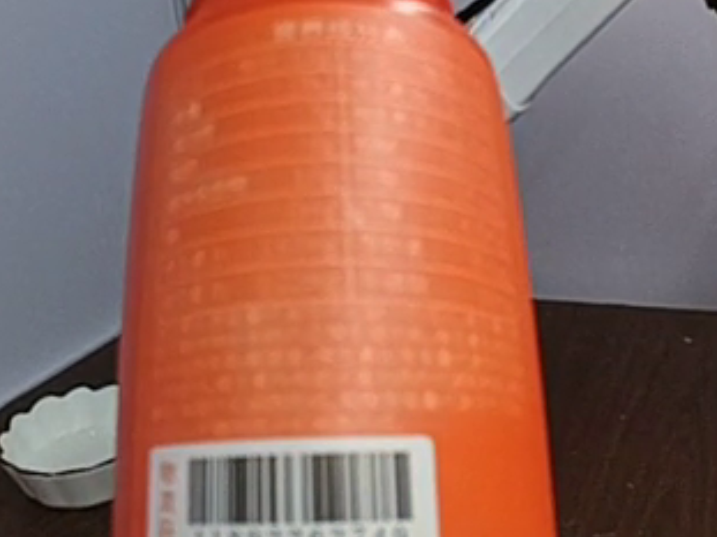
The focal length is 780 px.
Along the camera's viewing axis, the surface at x=270, y=388 is 0.071 m out.
In camera coordinates, the surface at x=210, y=406 has a depth of 0.072 m.
The camera is separated from the surface at x=575, y=256 by 0.861 m.
Between the surface at x=3, y=422 and the surface at x=508, y=215, the one that lies farther from the camera is the surface at x=3, y=422.
As the crow flies, the surface at x=210, y=406 to the surface at x=575, y=256 is 0.832 m.
The distance from the camera to the surface at x=492, y=12 comes out to 0.428 m.
The surface at x=508, y=215 lies at a distance from the surface at x=3, y=422 of about 0.727 m.
